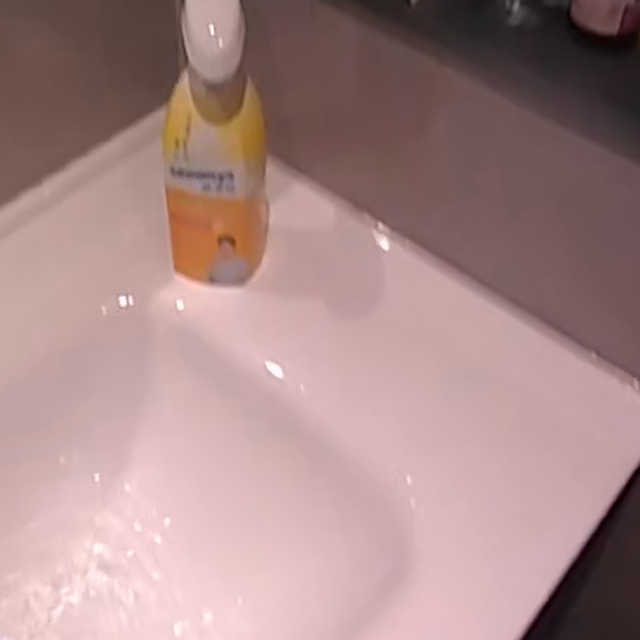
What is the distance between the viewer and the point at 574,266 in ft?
2.193

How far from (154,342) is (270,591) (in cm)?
19.3

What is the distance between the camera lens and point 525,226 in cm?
67.0

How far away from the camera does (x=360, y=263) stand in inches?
28.27

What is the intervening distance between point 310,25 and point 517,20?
0.522 ft

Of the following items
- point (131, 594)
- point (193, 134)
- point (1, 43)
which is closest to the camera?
point (193, 134)

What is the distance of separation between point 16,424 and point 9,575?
4.08 inches

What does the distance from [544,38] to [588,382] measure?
0.779ft

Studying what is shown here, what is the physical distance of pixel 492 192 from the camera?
67.2 cm

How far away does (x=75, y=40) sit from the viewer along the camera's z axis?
32.28 inches

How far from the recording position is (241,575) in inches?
25.90

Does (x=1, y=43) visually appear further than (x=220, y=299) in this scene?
Yes

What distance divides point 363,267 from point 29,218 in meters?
0.267

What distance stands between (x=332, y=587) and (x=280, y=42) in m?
0.398

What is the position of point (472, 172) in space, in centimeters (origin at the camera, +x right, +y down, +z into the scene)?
(11.2, -10.8, 67.6)

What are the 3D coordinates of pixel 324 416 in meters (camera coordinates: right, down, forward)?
(0.003, 0.066, 0.652)

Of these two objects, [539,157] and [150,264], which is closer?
[539,157]

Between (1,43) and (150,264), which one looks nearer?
(150,264)

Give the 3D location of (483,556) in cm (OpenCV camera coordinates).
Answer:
(10.0, 14.3, 58.5)

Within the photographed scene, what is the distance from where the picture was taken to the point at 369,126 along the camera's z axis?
0.704m

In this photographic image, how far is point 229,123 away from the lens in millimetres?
586

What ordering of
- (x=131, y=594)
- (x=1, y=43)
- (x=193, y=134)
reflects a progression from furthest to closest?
(x=1, y=43)
(x=131, y=594)
(x=193, y=134)

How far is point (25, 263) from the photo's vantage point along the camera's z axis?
70.9 centimetres
